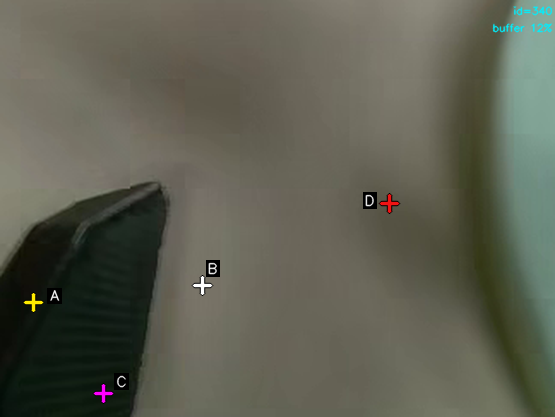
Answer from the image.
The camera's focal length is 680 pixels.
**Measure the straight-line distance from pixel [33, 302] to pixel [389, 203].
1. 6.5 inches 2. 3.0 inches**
2. 3.0 inches

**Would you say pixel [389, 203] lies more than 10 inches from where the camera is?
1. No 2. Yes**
1. No

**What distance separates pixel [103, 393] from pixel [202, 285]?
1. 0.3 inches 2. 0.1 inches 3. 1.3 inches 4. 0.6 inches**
3. 1.3 inches

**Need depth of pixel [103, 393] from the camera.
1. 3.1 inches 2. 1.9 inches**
1. 3.1 inches

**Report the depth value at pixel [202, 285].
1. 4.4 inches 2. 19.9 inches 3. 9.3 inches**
1. 4.4 inches

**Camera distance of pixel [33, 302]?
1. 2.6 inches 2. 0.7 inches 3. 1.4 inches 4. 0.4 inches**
1. 2.6 inches

